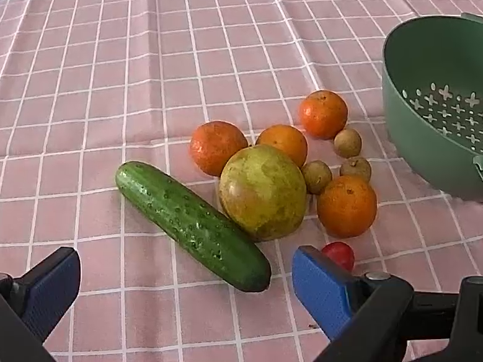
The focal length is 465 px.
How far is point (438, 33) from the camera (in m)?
0.404
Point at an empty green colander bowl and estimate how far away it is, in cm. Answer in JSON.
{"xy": [481, 119], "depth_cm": 40.9}
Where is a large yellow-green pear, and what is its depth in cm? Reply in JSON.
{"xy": [262, 191], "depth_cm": 30.8}
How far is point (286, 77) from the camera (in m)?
0.473
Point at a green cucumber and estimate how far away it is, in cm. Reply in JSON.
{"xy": [193, 225], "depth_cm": 31.7}
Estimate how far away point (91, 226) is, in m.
0.364
